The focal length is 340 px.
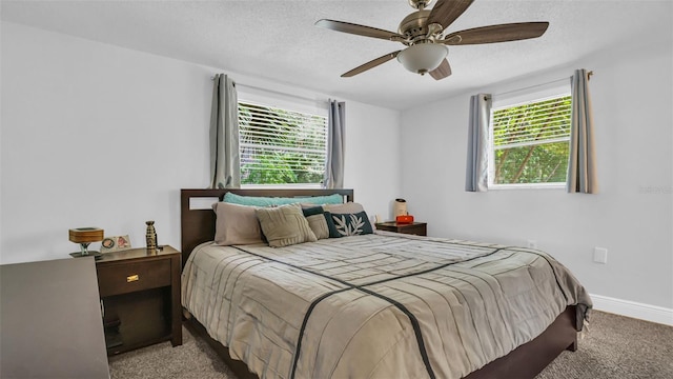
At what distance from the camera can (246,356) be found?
1.67 meters

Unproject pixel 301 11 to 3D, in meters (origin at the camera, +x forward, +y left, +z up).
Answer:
(2.22, 0.23, 1.16)

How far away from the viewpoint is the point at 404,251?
2389 mm

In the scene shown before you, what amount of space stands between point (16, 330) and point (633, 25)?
3.54m

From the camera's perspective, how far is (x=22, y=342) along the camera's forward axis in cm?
52

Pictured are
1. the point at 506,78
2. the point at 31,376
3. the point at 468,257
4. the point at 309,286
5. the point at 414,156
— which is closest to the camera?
the point at 31,376

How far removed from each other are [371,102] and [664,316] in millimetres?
3535

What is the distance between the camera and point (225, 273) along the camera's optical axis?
2115mm

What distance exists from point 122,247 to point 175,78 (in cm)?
151

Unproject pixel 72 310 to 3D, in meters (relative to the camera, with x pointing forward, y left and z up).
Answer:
(0.67, 0.52, -0.24)

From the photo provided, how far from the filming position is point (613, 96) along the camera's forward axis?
9.93ft

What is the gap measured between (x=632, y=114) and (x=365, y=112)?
272 centimetres

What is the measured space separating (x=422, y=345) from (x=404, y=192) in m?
3.76

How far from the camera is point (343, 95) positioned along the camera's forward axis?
4.12 metres

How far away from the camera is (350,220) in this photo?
127 inches

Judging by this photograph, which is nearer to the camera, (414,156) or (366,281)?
(366,281)

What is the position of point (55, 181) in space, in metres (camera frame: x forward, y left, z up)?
(2.46, 2.04, 0.06)

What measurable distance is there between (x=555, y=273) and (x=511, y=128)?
2.12 metres

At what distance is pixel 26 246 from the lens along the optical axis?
235 cm

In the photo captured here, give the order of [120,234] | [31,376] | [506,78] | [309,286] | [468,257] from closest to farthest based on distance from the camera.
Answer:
[31,376]
[309,286]
[468,257]
[120,234]
[506,78]

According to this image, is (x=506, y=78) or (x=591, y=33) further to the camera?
(x=506, y=78)

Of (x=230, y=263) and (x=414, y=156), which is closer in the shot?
(x=230, y=263)

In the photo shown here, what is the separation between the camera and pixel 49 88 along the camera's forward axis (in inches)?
96.8
